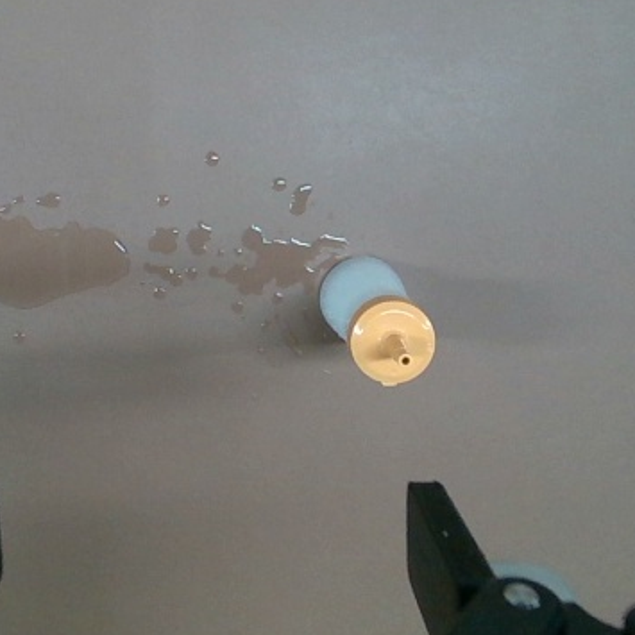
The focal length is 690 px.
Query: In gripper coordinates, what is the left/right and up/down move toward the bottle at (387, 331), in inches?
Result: right by 3.9 inches, down by 1.1 inches
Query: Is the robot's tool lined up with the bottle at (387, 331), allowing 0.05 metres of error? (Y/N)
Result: N
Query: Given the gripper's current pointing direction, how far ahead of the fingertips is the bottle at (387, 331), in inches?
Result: 10.4 inches
